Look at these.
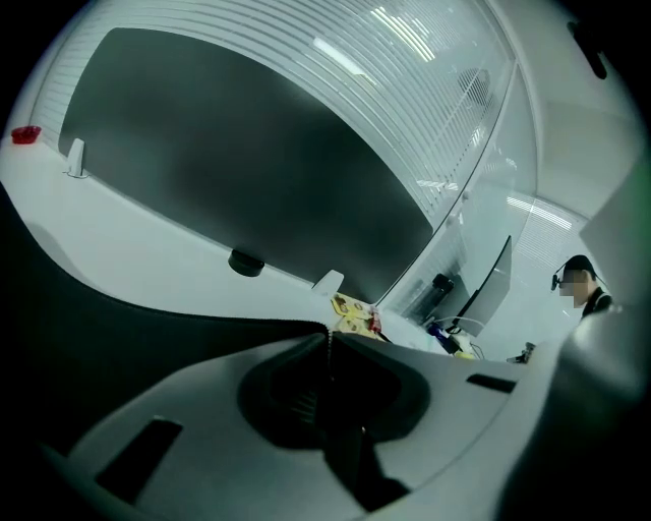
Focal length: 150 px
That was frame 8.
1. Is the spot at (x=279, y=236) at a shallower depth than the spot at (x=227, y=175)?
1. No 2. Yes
1.
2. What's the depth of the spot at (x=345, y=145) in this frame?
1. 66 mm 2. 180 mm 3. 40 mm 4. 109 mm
2.
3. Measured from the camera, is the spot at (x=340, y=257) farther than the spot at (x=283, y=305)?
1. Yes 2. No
1.
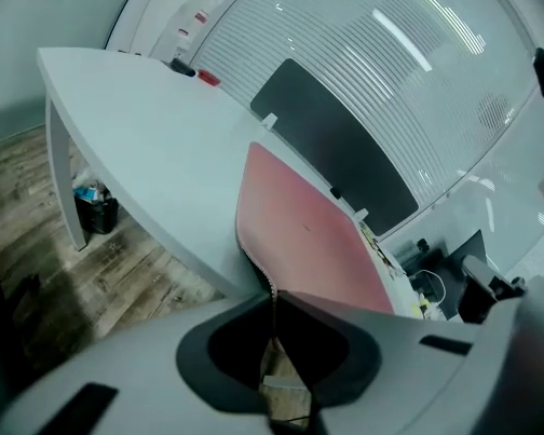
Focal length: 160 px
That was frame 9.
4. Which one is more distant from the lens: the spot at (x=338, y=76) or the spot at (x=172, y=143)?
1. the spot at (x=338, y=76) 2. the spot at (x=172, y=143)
1.
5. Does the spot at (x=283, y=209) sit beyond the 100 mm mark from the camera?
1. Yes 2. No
1.
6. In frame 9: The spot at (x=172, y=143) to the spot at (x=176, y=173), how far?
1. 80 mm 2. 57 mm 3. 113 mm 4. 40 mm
2.
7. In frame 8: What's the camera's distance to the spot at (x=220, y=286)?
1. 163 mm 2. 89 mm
1.
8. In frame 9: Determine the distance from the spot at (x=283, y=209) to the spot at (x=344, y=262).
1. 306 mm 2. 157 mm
2.
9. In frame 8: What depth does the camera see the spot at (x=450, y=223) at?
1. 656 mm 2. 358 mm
2.
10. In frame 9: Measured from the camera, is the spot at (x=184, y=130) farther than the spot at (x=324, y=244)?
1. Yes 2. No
2.
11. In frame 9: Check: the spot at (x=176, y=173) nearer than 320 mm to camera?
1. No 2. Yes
2.
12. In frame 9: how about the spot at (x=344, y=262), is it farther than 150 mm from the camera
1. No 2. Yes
2.
